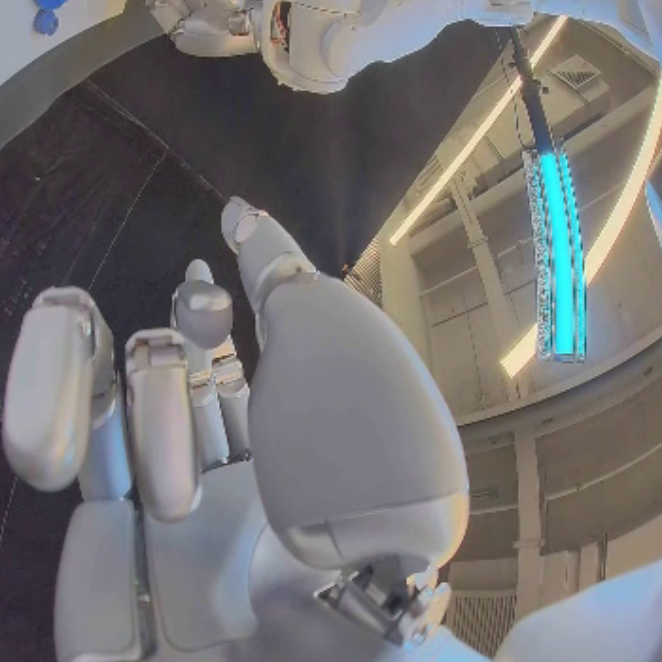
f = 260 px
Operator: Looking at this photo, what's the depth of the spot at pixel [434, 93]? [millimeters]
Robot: 857 mm
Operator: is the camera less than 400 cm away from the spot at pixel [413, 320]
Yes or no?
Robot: yes
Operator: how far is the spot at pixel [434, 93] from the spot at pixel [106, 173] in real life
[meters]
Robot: 1.243 m
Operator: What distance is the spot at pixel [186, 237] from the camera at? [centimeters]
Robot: 74.7 cm
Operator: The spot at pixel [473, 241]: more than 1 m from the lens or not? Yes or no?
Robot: yes
